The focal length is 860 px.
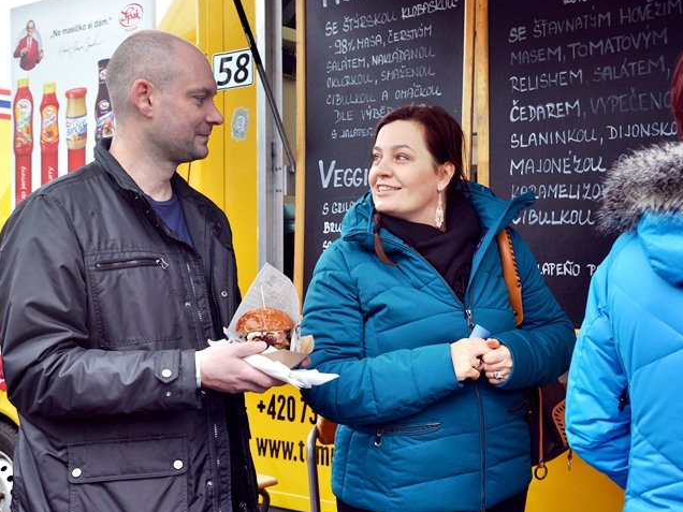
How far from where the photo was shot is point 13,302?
2.06m

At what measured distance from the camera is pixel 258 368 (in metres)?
2.09

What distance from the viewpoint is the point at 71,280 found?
2091 millimetres

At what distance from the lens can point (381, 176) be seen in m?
2.73

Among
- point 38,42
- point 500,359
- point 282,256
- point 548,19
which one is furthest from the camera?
point 38,42

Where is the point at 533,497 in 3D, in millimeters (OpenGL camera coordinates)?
(785, -989, -3482)

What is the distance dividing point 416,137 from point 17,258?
127 cm

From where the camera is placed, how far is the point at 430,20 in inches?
160

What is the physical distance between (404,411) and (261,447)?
80.8 inches

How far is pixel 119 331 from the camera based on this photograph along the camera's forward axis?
2.17 meters

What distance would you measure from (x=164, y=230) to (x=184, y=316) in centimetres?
23

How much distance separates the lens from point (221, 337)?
7.87 ft

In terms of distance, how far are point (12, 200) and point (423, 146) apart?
12.6 ft

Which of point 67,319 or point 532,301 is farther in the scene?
point 532,301

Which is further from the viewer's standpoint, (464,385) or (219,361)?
(464,385)

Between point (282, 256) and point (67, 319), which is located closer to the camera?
point (67, 319)

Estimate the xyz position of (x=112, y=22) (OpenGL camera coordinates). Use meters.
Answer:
(-1.34, 1.37, -5.06)

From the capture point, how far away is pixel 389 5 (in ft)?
13.8

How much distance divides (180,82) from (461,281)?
1011mm

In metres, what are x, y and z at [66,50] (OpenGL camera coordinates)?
(-1.69, 1.26, -5.30)

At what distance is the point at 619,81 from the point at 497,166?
650 millimetres

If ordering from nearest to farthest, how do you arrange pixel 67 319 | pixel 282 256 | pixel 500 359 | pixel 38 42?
1. pixel 67 319
2. pixel 500 359
3. pixel 282 256
4. pixel 38 42

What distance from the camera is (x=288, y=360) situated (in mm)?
2233
